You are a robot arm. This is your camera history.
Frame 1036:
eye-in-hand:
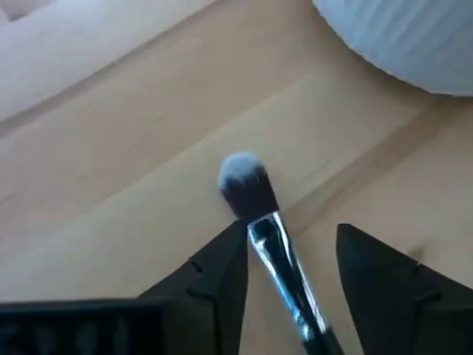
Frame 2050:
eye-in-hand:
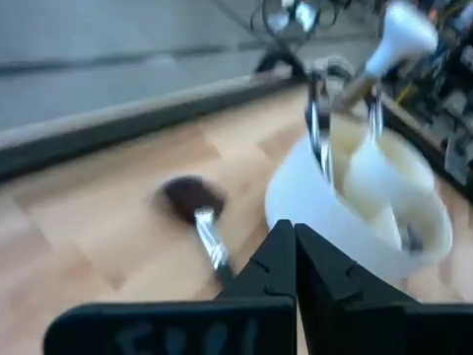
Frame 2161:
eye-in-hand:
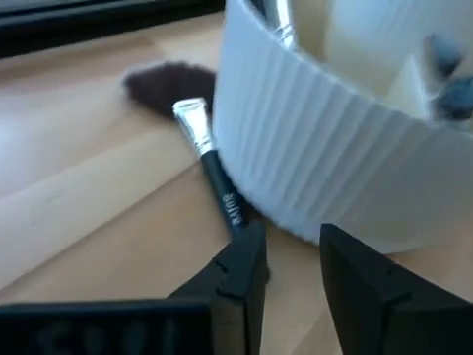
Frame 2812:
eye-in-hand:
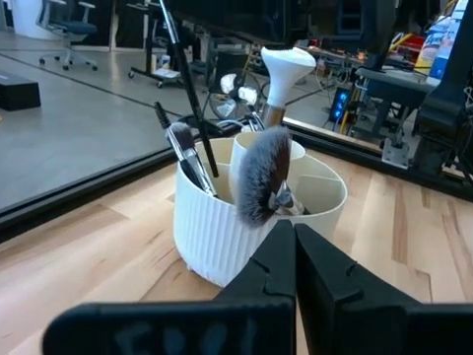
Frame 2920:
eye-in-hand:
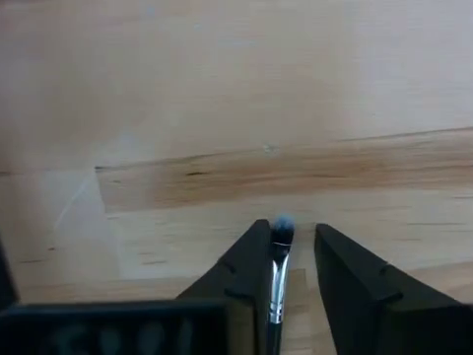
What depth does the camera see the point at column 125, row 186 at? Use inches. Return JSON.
{"value_in": 4.5}
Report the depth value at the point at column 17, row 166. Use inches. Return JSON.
{"value_in": 4.8}
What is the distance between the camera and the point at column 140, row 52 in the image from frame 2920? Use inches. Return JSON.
{"value_in": 4.1}
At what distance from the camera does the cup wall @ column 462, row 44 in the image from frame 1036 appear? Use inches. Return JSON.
{"value_in": 3.6}
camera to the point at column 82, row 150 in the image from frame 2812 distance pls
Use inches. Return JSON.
{"value_in": 91.6}
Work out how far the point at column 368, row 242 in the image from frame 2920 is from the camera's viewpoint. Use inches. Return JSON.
{"value_in": 4.1}
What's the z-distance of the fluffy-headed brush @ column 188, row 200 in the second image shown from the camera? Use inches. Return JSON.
{"value_in": 10.6}
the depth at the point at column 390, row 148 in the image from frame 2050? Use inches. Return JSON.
{"value_in": 10.2}
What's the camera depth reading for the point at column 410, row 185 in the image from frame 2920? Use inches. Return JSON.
{"value_in": 3.8}
